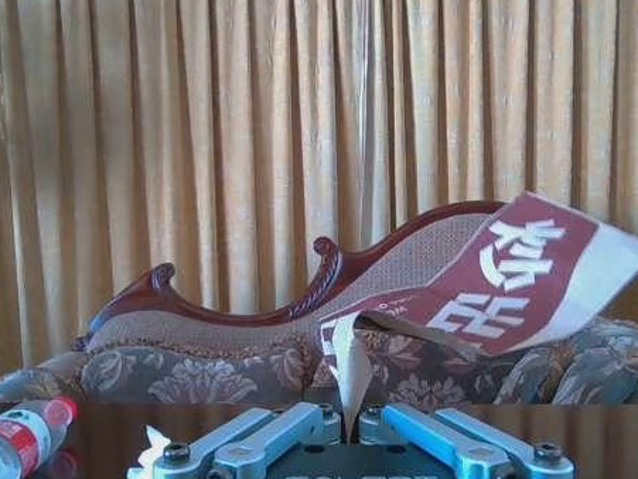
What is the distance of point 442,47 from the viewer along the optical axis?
2.392 meters

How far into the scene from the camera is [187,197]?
2466 mm

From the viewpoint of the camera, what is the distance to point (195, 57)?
7.938 ft

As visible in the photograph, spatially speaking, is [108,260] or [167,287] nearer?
[167,287]

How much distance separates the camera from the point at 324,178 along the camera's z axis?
2.373m

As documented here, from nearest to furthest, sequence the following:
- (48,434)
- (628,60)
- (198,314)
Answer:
1. (48,434)
2. (198,314)
3. (628,60)

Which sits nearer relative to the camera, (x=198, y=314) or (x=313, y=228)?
(x=198, y=314)

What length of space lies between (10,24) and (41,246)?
984 millimetres

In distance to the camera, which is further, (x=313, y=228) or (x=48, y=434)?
(x=313, y=228)

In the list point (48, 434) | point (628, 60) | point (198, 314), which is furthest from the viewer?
point (628, 60)

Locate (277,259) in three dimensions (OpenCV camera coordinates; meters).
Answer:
(-0.179, 0.089, 2.436)

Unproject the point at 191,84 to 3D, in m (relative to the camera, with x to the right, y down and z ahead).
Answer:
(-0.551, -0.673, 2.431)

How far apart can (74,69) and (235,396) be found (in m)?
1.700

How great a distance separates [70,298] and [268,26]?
1516 millimetres

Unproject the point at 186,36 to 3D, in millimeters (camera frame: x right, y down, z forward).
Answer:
(-574, -879, 2431)

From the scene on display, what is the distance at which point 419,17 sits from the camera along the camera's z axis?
2379 mm

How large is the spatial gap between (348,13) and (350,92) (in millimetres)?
326

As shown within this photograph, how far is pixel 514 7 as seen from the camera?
2.359 metres

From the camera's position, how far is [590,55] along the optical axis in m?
2.342

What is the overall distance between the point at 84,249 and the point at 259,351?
1236 mm

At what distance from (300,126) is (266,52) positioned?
0.345 meters

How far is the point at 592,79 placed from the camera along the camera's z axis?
234.5cm

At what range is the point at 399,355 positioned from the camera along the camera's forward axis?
5.186 feet
